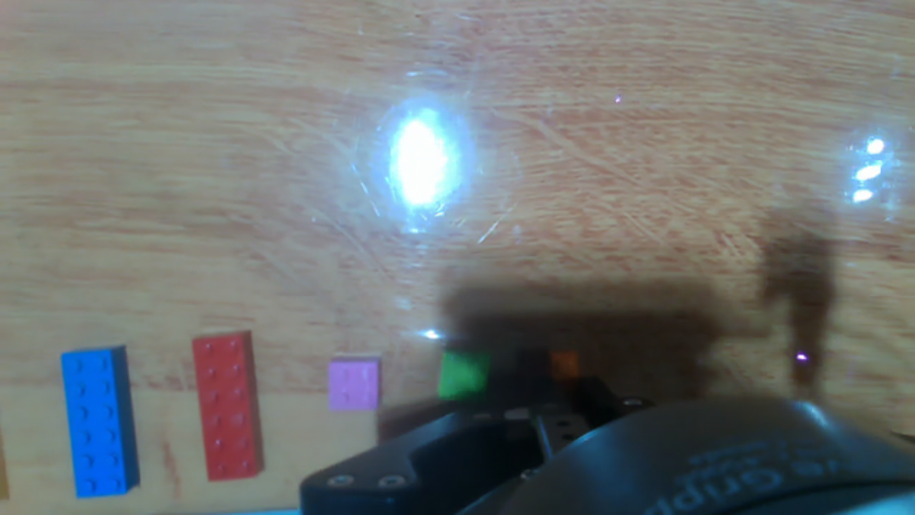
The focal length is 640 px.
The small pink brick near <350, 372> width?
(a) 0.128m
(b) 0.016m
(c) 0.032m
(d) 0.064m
(b)

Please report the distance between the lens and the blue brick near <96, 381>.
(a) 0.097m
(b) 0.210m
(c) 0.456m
(b)

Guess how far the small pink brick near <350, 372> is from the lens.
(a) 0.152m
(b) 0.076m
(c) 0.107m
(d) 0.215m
(d)

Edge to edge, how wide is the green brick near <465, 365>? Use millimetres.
16mm

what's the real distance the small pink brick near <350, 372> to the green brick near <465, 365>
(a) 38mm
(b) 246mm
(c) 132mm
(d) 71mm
(a)

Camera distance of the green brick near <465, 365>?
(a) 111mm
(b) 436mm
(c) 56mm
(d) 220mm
(d)

